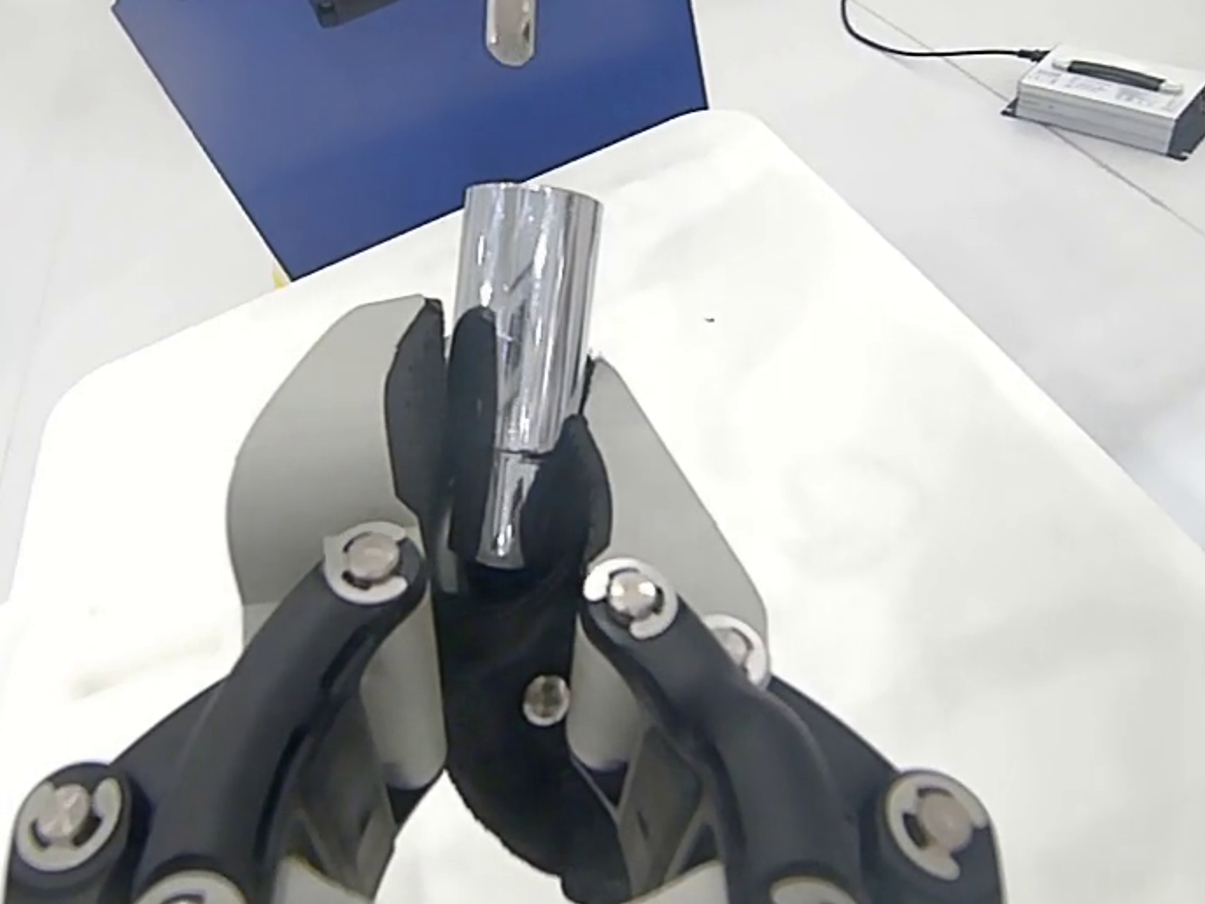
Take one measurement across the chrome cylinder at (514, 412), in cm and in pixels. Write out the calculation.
Real size ≈ 5.1 cm
Endpoints: (501, 567), (534, 186)
Apparent size = √((534 − 501)² + (567 − 186)²) = 382 px
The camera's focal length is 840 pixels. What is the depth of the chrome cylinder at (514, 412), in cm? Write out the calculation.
Distance = focal length × real size / apparent size = 840 × 5.1 / 382 = 11.2 cm
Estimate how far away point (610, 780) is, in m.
0.091
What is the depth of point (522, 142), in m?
0.703
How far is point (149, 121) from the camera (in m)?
2.507
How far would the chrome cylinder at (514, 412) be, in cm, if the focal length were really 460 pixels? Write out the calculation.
Distance = focal length × real size / apparent size = 460 × 5.1 / 382 = 6.1 cm
